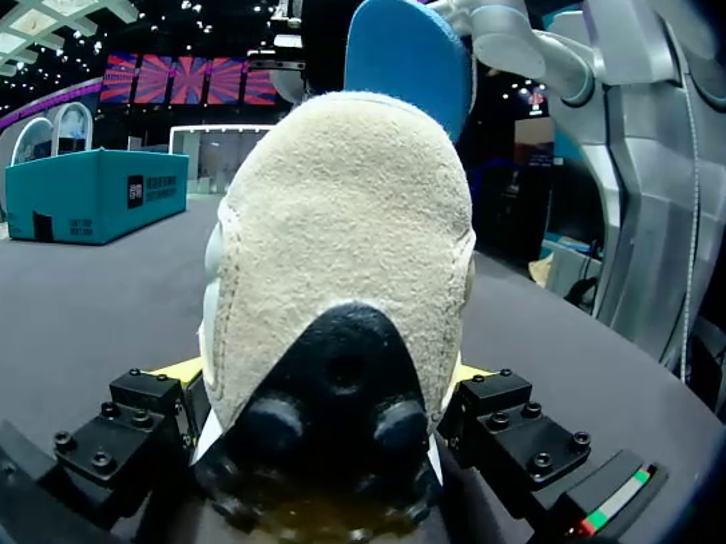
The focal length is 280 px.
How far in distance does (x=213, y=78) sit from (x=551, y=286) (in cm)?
572.7

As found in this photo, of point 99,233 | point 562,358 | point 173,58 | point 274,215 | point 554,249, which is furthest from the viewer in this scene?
point 173,58

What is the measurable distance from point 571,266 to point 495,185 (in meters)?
4.157

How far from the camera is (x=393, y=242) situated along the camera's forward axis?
0.204 ft

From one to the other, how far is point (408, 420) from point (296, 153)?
0.065 metres

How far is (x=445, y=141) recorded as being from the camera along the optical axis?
0.219 ft

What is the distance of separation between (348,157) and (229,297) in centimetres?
4.2

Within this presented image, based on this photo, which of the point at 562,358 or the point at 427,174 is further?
the point at 562,358

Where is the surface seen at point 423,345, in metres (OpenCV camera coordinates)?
(0.014, 0.017, 0.061)

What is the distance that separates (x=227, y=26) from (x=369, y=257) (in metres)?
5.923

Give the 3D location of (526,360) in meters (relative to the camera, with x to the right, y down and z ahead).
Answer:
(0.122, 0.066, 0.177)

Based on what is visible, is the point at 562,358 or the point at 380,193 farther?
the point at 562,358

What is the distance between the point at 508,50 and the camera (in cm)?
32.6

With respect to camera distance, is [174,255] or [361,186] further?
[174,255]

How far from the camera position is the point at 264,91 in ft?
13.982

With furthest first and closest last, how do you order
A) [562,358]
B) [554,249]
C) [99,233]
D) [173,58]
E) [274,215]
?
[173,58]
[554,249]
[99,233]
[562,358]
[274,215]

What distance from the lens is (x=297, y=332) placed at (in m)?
0.056

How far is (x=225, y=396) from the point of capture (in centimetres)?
5.6

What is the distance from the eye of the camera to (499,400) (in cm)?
6.9

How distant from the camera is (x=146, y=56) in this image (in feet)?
9.602

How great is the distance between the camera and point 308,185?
61 mm

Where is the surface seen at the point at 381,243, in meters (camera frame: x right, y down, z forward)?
(0.004, -0.006, 0.062)

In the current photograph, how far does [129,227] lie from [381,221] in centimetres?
48.0
